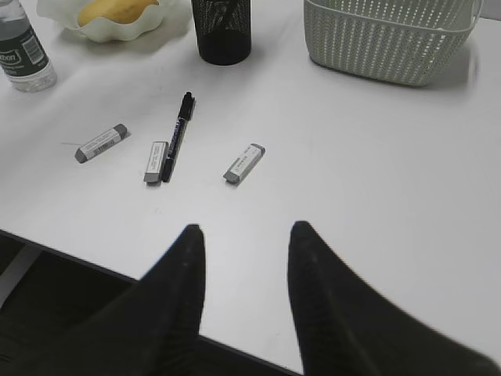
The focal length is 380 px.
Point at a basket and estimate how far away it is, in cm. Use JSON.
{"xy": [392, 41], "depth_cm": 44.4}
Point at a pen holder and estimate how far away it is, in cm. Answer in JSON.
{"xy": [221, 19], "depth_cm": 48.3}
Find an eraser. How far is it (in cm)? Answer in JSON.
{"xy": [249, 158], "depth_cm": 41.5}
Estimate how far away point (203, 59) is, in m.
0.539
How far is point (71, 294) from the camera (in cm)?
116.3
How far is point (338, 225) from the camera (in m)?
0.373
